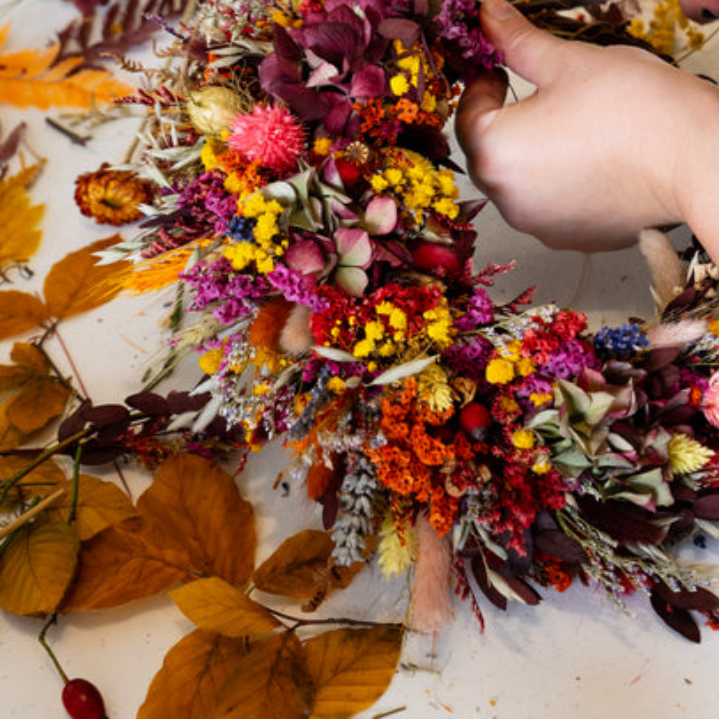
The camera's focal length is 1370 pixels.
**Figure out the length of the dried flower wreath at (415, 319). Measure in cm.**
30.4 centimeters

